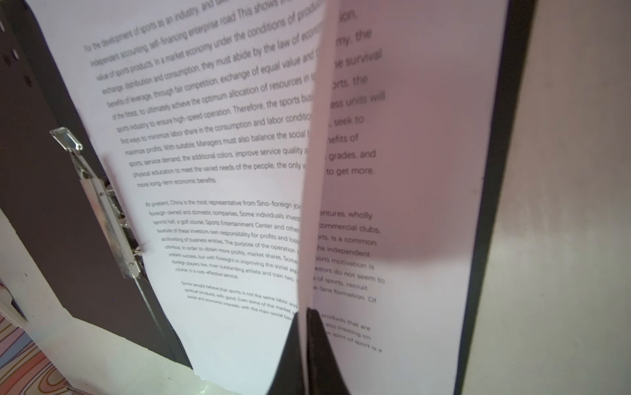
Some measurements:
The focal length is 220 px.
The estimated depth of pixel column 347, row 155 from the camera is 9 cm.
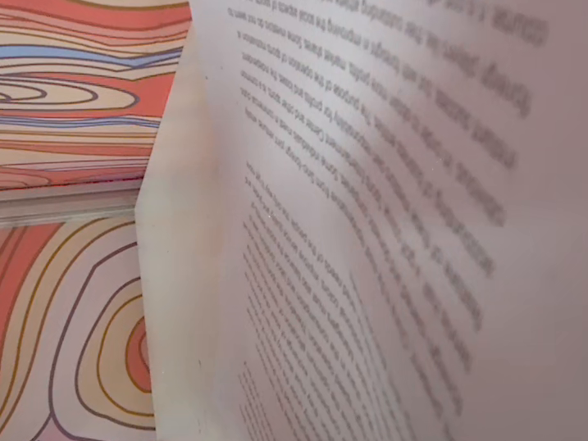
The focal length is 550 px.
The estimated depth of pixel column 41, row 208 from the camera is 67 cm.
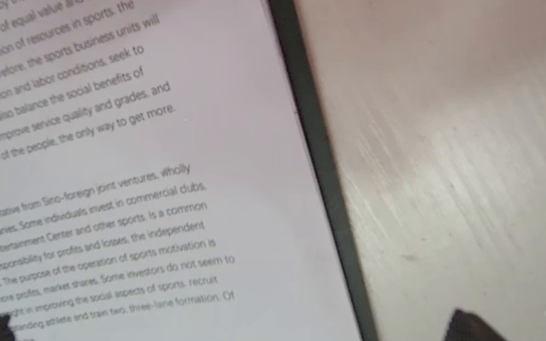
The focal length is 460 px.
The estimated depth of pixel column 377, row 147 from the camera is 14 cm.
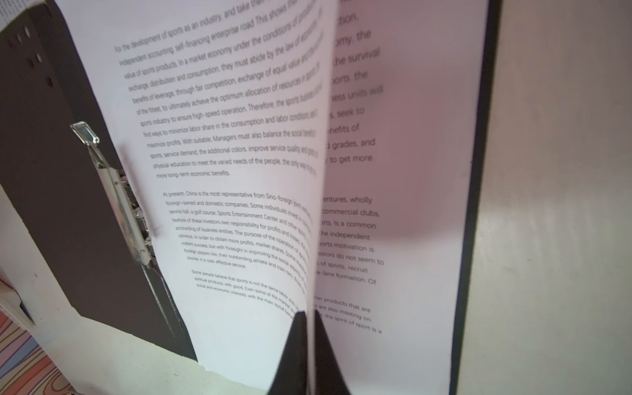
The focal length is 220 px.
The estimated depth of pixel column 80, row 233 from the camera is 25 cm.
